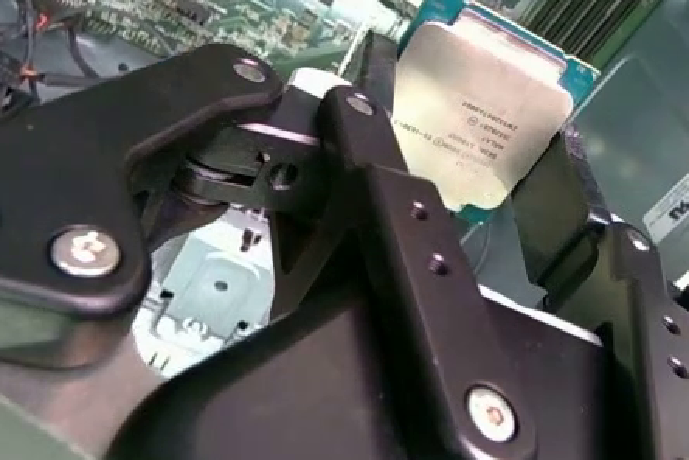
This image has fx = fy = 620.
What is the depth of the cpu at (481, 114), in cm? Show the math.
Real size ≈ 4.2 cm
Edges: (396, 63), (543, 151)
Apparent size = √((543 - 396)² + (151 - 63)²) = 171 px
Distance = focal length · real size / apparent size = 620 · 4.2 / 171 = 15.2 cm
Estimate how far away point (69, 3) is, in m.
0.30
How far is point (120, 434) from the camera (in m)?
0.06
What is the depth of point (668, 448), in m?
0.07
